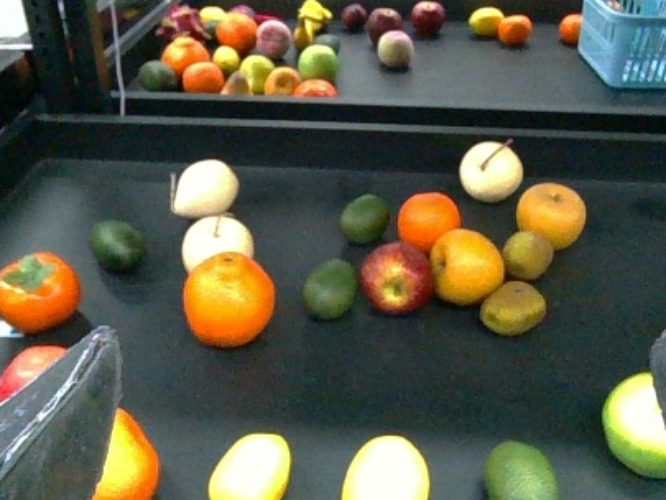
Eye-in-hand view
How far do you reckon the avocado at [522, 486] is from the spot at pixel [94, 162]? (Unit: millimeters) Return JSON.
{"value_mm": 816}
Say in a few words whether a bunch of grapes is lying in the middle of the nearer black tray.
No, no grapes there.
How far is the larger lemon at [383, 489] from me, looking through this camera? (Unit: millimeters) Return JSON.
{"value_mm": 508}
Which of the orange at [227, 298] and the avocado at [522, 486] is the camera farther from? Return JSON.
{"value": "orange"}
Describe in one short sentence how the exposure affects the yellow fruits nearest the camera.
They are overexposed, with their surfaces washed out to nearly white.
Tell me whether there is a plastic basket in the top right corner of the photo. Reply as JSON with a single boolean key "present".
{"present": true}
which is nearer, the smaller lemon at [247, 479] or the spot at pixel [497, 28]
Return JSON.
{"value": "smaller lemon at [247, 479]"}
